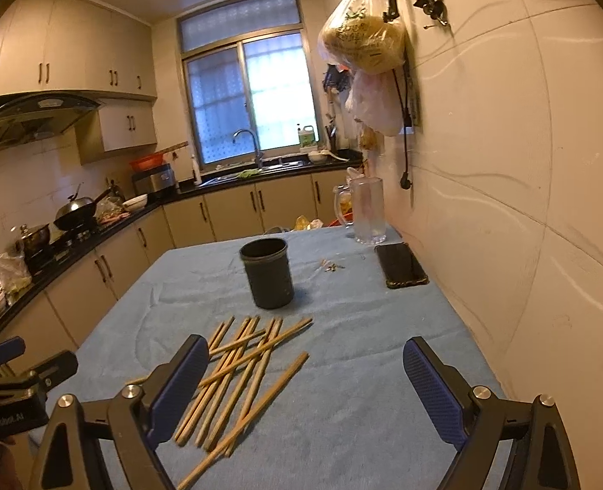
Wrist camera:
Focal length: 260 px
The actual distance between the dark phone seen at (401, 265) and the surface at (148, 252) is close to 61.4 inches.
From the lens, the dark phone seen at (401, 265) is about 19.0 inches away.
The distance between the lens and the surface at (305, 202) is 65.6 inches.
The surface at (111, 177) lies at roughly 67.5 inches from the camera.
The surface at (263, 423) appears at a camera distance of 9.1 inches.
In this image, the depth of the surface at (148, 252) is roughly 58.7 inches.
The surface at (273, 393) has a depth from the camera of 10.4 inches.
